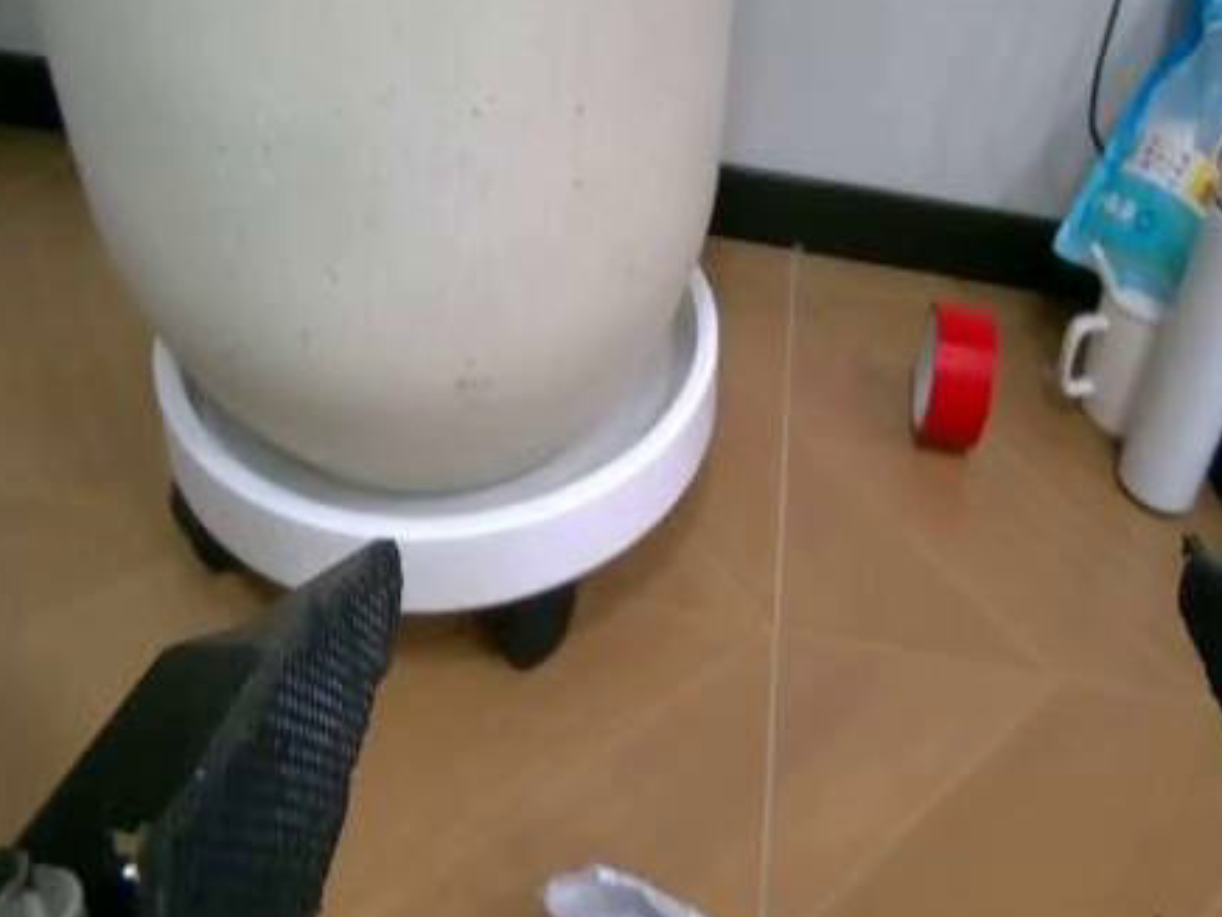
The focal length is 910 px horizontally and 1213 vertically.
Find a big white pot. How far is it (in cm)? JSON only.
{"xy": [393, 121], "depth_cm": 40.2}
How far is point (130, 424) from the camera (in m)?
0.721
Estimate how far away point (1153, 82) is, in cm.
78.5
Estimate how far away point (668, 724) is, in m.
0.588
